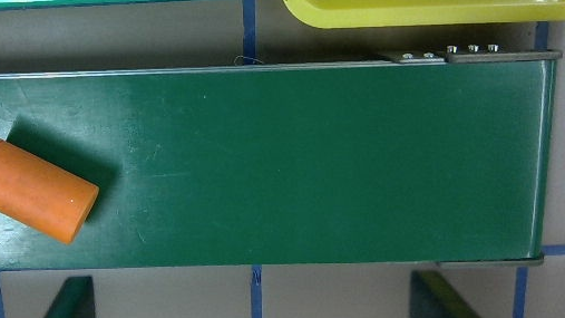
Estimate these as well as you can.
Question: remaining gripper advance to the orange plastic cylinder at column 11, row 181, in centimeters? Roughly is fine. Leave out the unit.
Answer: 20

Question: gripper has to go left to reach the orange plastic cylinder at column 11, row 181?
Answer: yep

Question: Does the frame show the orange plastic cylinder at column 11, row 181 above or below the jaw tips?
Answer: above

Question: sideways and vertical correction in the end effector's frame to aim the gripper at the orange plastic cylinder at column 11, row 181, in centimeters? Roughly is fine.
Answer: 15 left; 2 down

